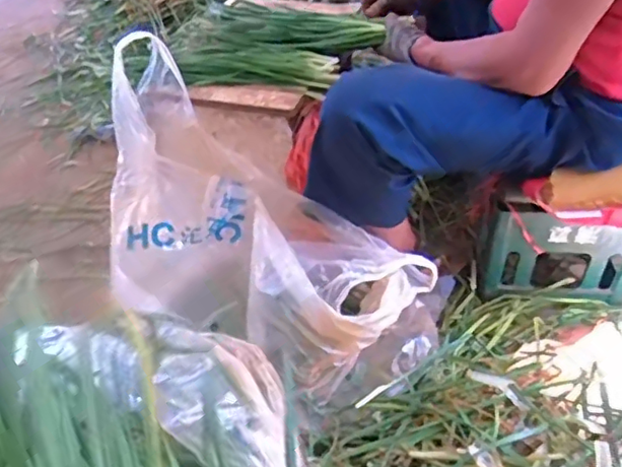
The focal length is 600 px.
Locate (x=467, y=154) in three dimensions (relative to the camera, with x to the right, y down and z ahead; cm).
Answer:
(24.8, -12.5, 95.3)

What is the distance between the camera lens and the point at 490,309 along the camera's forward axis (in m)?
1.163

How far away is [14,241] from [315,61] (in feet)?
2.695

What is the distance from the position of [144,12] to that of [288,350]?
1631 millimetres

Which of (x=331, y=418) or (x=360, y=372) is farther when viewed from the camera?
(x=360, y=372)

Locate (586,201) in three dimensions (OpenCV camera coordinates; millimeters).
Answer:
(450, -52, 980)

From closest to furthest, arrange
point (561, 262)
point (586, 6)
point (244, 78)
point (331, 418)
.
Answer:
1. point (586, 6)
2. point (331, 418)
3. point (244, 78)
4. point (561, 262)

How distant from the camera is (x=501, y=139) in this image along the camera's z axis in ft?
3.018

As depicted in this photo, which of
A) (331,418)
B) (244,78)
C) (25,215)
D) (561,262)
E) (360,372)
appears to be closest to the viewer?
(331,418)

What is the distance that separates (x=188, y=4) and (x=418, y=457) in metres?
1.726

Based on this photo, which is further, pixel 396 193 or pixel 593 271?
pixel 593 271

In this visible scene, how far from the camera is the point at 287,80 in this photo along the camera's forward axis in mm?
1123

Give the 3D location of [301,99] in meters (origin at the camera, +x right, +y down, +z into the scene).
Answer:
(-0.017, -0.245, 1.102)

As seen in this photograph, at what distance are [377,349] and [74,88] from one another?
1.395 metres

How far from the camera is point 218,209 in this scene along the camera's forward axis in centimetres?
105.7

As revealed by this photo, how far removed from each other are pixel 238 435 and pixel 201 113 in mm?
713

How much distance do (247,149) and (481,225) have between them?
0.497m

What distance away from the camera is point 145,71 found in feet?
3.739

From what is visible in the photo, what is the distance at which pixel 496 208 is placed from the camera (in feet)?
3.489

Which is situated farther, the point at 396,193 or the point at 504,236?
the point at 504,236

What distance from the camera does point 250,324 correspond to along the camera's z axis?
1.016 meters

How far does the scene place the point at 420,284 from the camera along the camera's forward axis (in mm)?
1022

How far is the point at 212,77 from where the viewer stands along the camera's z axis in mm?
1138
